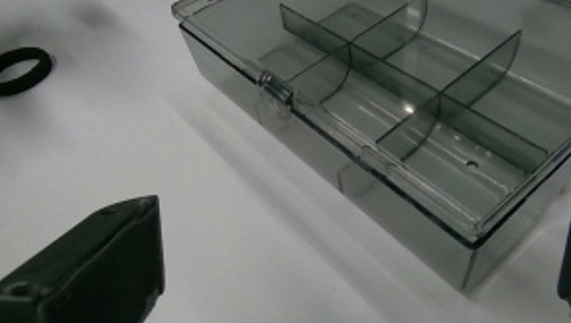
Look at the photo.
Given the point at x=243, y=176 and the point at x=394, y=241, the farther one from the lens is the point at x=243, y=176.
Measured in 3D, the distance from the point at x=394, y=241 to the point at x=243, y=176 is 3.2 in.
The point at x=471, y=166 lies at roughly 7.5 in from the camera.
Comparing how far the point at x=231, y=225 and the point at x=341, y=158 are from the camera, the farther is the point at x=231, y=225.
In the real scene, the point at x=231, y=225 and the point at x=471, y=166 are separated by 4.4 in, point to point.
